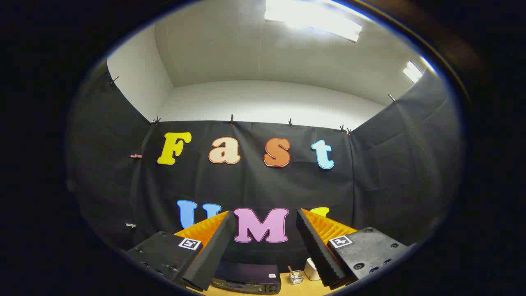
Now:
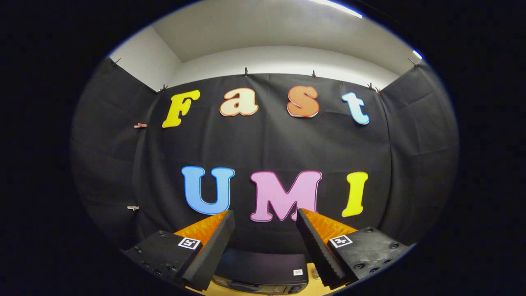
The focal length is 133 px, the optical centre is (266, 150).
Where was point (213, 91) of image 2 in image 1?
[203, 135]
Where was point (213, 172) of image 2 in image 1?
[204, 206]
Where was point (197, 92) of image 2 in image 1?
[189, 134]
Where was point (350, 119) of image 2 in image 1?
[316, 166]
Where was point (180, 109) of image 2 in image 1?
[174, 149]
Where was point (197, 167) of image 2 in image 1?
[190, 201]
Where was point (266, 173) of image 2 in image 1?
[246, 209]
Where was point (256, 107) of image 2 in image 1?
[239, 157]
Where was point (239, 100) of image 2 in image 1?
[225, 149]
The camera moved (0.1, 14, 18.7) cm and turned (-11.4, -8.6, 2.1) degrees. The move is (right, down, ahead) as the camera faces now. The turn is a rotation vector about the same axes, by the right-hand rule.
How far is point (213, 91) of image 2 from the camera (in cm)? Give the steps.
Match in image 1: (203, 135)
Lens distortion: too large to triangulate
Depth ≈ 68.0 cm
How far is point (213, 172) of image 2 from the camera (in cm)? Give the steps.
Match in image 1: (204, 206)
Lens distortion: too large to triangulate
Depth ≈ 59.8 cm
